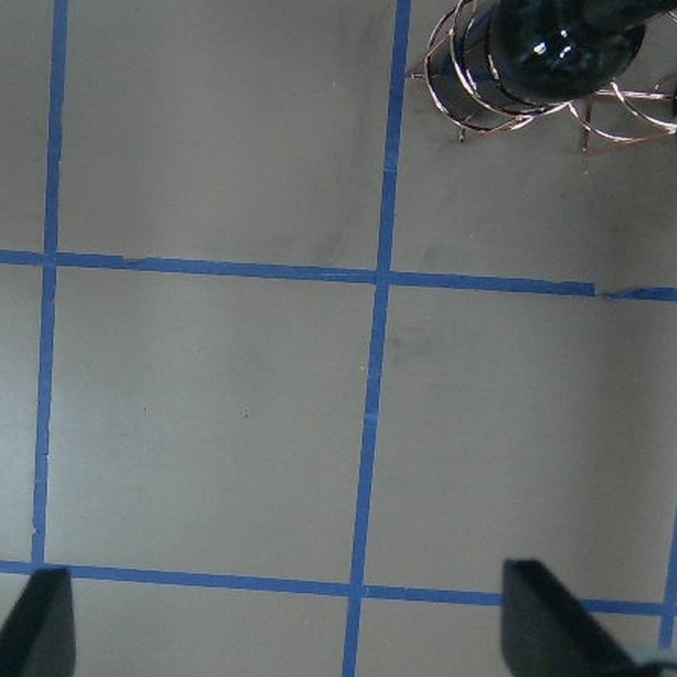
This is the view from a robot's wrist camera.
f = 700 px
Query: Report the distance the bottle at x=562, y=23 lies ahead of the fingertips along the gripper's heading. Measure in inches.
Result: 7.0 in.
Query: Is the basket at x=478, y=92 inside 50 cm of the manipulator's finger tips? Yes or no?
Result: Yes.
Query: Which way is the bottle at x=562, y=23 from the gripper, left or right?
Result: Right.
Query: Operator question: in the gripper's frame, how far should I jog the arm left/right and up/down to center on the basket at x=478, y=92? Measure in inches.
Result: 4.9 in to the right, 6.4 in up.
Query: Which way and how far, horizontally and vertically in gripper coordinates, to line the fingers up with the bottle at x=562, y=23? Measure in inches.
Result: 5.5 in to the right, 7.0 in up.
